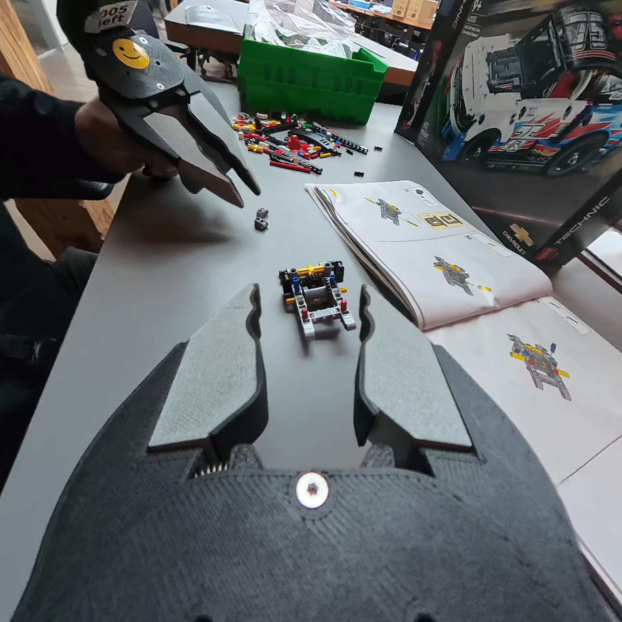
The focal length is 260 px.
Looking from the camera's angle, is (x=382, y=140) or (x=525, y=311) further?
(x=382, y=140)

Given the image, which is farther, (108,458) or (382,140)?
(382,140)

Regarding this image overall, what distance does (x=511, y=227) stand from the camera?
0.347 m

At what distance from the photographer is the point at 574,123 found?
0.921ft

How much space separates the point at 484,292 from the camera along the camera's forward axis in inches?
10.48

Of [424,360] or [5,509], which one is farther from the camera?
[5,509]

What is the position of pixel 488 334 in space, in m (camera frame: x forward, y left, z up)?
(0.241, -0.164, -0.022)

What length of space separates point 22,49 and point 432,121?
3.280 ft

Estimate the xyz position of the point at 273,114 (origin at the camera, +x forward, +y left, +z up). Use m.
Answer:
(0.529, 0.076, 0.398)

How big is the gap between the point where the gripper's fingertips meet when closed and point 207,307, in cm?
10.9

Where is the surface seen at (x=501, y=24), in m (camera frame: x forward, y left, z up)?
(0.362, -0.265, 0.397)

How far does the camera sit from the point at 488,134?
0.385 m

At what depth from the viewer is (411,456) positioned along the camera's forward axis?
2.50 inches

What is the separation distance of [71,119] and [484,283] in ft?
1.473

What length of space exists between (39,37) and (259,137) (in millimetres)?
4906

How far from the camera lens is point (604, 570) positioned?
14.4cm

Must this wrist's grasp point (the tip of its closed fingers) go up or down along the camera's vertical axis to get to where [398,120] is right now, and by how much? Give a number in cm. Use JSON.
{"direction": "up", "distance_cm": 40.3}

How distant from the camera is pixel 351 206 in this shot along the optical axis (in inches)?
13.78

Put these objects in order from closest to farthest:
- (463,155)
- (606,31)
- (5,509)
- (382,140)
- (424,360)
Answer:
1. (424,360)
2. (5,509)
3. (606,31)
4. (463,155)
5. (382,140)

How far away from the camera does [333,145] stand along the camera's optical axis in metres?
0.461

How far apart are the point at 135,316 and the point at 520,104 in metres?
0.510

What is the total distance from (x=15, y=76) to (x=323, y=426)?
1.035m

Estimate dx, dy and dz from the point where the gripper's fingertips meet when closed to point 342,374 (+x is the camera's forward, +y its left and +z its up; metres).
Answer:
(0.045, -0.024, -0.063)

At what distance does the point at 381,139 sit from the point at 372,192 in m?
0.253

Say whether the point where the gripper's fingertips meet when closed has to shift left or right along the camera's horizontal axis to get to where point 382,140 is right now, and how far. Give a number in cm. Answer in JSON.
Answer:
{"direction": "right", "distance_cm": 15.0}

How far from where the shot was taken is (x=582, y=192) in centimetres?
27.2

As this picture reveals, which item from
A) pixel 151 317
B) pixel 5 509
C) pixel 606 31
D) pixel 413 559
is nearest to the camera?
pixel 413 559
